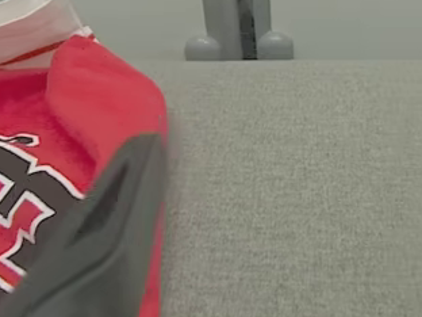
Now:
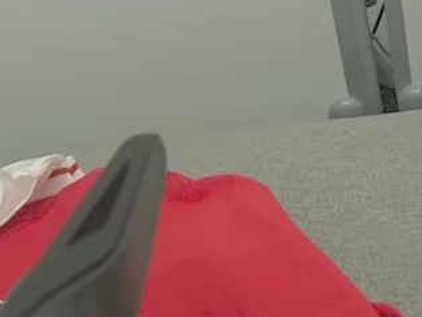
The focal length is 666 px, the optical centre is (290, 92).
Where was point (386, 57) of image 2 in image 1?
[248, 2]
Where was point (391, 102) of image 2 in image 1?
[250, 47]
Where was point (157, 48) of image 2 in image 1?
out of view
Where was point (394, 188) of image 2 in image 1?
[184, 145]
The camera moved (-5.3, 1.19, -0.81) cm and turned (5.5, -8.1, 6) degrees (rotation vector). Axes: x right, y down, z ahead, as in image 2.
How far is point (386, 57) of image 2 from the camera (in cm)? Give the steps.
Same point in image 1: (248, 2)
Lens distortion: small
Without the rotation = (248, 2) rotated by (-5.5, 8.1, -6) degrees = (336, 66)
Shift in x = 336 − 386 = -50 px
Pixels from centre = 336 − 290 = 46 px
Depth = (focal length × move right − pixels from centre × move ahead) / shift = (666 × (-5.3) − 46 × (-0.81)) / (-50) = (-3529.8 − (-37.26)) / (-50) = -3492.54 / (-50) = 69.9 cm
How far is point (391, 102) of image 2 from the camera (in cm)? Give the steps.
Same point in image 1: (250, 47)
Lens distortion: small
Without the rotation = (250, 47) rotated by (-5.5, 8.1, -6) degrees = (343, 110)
Shift in x = 343 − 391 = -48 px
Pixels from centre = 343 − 290 = 53 px
Depth = (focal length × move right − pixels from centre × move ahead) / shift = (666 × (-5.3) − 53 × (-0.81)) / (-48) = (-3529.8 − (-42.93)) / (-48) = -3486.87 / (-48) = 72.6 cm
